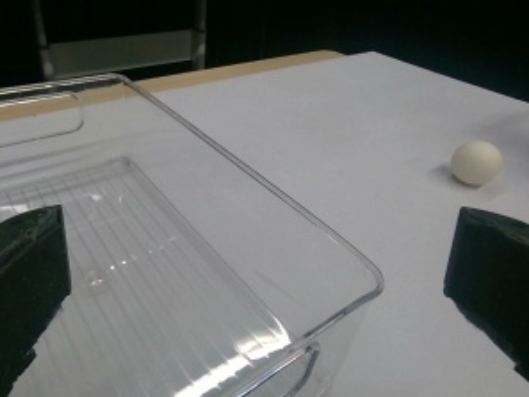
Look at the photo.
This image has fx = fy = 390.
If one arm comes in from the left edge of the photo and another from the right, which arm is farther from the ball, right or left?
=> left
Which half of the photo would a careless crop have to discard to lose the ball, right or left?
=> right
